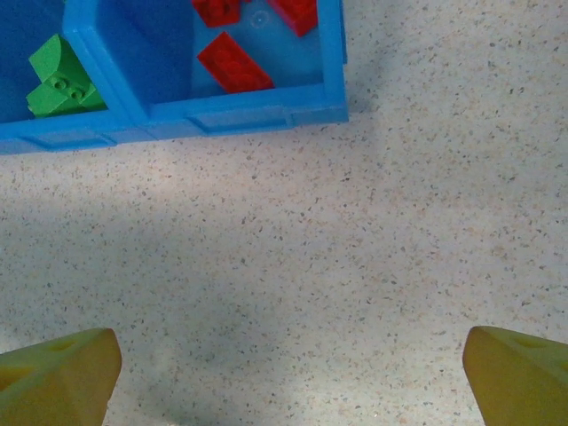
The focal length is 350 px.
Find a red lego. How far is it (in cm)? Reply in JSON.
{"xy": [235, 71], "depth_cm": 27.3}
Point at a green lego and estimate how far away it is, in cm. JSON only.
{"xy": [66, 90], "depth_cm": 28.2}
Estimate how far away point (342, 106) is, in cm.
22.3
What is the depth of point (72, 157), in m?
0.332
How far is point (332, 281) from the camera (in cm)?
25.4
